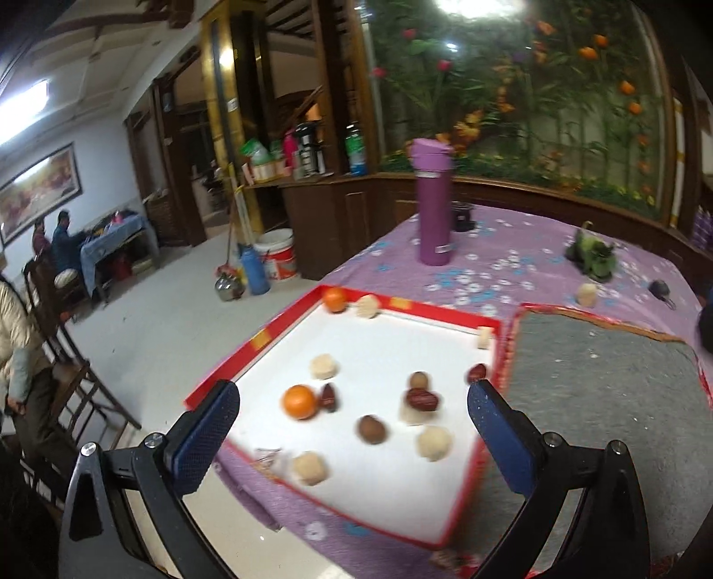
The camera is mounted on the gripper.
Give a pixel on an orange, and its distance along the optical axis in metres. Format: JSON
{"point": [299, 401], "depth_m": 0.224}
Camera-to-purple cloth @ (x=489, y=267) range in metres? Format: JSON
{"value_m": 0.449}
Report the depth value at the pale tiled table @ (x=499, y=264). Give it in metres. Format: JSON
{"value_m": null}
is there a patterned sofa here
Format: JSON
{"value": false}
how far away is pixel (x=384, y=132) from pixel (x=540, y=226)
Give it in metres. Format: JSON
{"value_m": 1.153}
What distance is there between pixel (x=145, y=355) and the tray @ (x=284, y=328) in metres? Format: JSON
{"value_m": 1.795}
